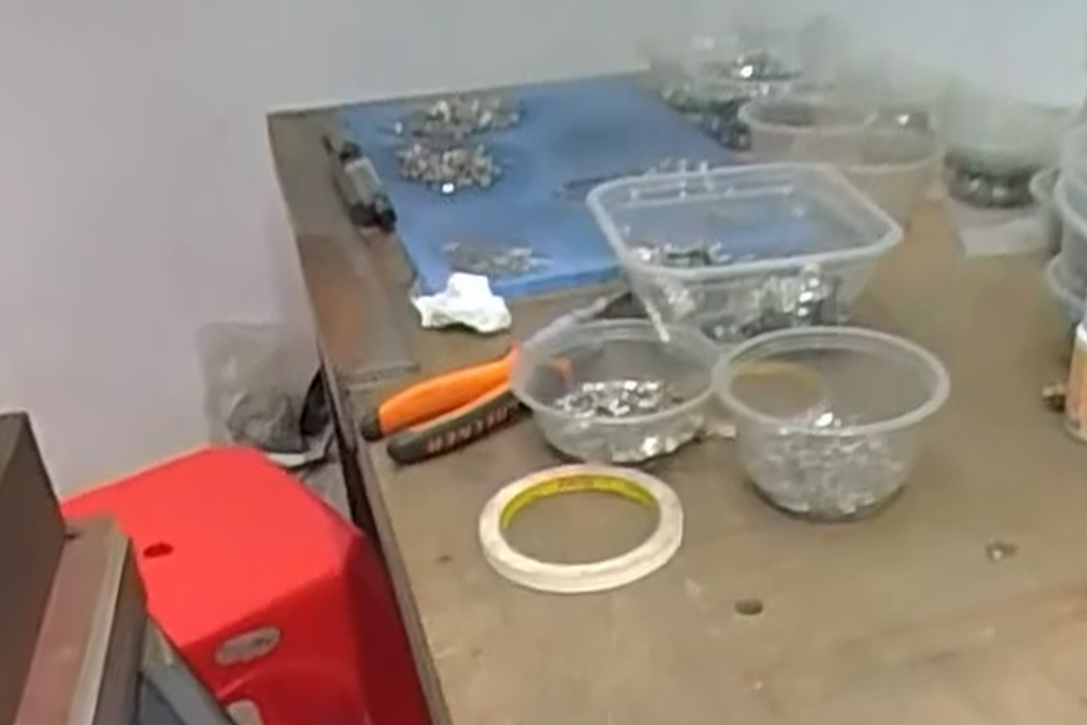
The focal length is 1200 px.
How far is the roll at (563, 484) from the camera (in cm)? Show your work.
Endpoints: (477, 536), (685, 522)
Actual size ≈ 10.4 cm
Size in pixels = sqrt((685 - 477)^2 + (536 - 522)^2) = 208 px
Distance = focal length * actual size / size in pixels = 1200 * 10.4 / 208 = 60.0 cm
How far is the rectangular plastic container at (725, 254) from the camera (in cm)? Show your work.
Endpoints: (616, 260), (902, 232)
Actual size ≈ 19.2 cm
Size in pixels = sqrt((902 - 616)^2 + (260 - 232)^2) = 287 px
Distance = focal length * actual size / size in pixels = 1200 * 19.2 / 287 = 80.3 cm
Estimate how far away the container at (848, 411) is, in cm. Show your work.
Endpoints: (716, 389), (951, 389)
Actual size ≈ 12.5 cm
Size in pixels = 951 - 716 = 235 px
Distance = focal length * actual size / size in pixels = 1200 * 12.5 / 235 = 63.8 cm
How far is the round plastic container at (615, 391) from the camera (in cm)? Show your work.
Endpoints: (510, 387), (713, 387)
Actual size ≈ 11.6 cm
Size in pixels = 713 - 510 = 203 px
Distance = focal length * actual size / size in pixels = 1200 * 11.6 / 203 = 68.6 cm
